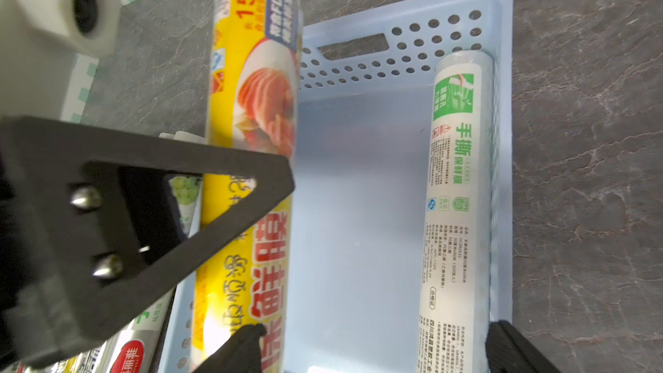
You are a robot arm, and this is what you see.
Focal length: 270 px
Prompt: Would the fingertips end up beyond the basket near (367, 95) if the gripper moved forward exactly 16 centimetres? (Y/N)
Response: N

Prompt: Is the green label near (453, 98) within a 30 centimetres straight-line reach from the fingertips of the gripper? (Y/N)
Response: Y

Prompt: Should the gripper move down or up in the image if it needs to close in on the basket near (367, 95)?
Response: up

